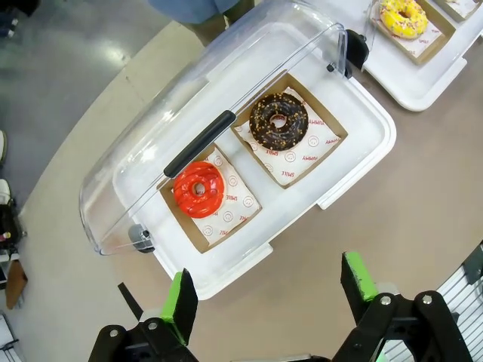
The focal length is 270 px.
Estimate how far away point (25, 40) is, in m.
2.01
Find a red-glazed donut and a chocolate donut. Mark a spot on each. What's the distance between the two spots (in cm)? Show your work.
Red-glazed donut: at (198, 185), depth ≈ 45.2 cm
Chocolate donut: at (277, 107), depth ≈ 41.2 cm
Offset in the image plane ≈ 17.5 cm
Depth offset = 45.2 − 41.2 = 4.0 cm
Distance = √(offset in the image plane² + depth offset²) = √(17.5² + 4.0²) = 18.0 cm
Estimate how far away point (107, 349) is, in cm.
7.7
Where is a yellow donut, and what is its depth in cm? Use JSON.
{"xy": [403, 16], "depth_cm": 35.9}
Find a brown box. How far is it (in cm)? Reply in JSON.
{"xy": [287, 81], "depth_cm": 41.3}
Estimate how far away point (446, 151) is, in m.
0.37
